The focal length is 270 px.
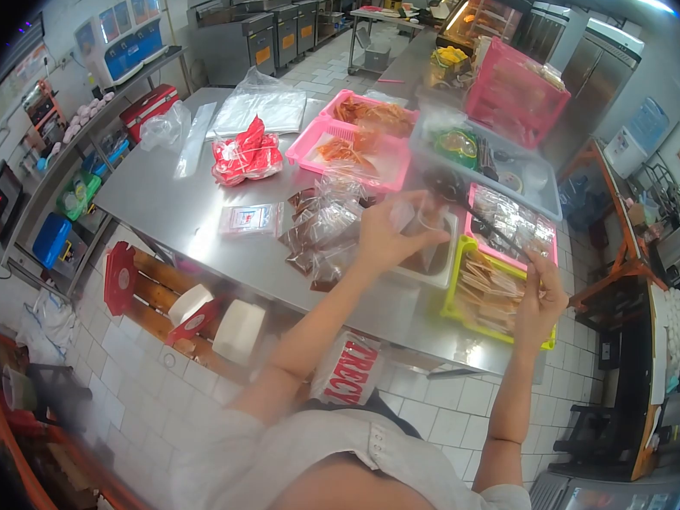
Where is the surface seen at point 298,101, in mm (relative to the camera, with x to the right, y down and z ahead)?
(-148, -528, 796)

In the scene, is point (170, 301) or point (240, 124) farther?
point (170, 301)

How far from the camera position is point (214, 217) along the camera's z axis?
0.591 meters

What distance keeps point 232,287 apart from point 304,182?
0.485 meters

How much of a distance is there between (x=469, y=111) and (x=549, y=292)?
767 millimetres

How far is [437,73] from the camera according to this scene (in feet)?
3.347

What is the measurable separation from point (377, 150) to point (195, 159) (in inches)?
21.12

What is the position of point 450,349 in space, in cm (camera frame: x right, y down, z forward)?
(22.5, 19.4, 48.6)

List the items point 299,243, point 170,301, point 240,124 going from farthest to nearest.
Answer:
point 170,301
point 240,124
point 299,243

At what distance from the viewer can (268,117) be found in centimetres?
78.2

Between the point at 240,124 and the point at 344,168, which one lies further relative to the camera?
the point at 240,124

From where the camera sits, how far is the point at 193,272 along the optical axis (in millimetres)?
1019

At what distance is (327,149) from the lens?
697 mm

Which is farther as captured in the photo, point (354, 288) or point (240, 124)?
point (240, 124)

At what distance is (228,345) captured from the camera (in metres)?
0.724

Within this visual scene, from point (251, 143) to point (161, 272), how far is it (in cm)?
67.5

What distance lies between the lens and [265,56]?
1727 mm

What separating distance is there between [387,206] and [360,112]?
0.598 meters

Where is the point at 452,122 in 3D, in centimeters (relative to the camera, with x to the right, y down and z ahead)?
(31.7, -38.7, 64.8)

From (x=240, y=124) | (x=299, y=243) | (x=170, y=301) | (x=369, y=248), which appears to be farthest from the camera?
(x=170, y=301)

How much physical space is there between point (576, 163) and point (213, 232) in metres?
2.314

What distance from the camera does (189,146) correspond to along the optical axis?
0.690 m

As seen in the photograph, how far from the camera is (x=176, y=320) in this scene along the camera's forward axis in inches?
30.67
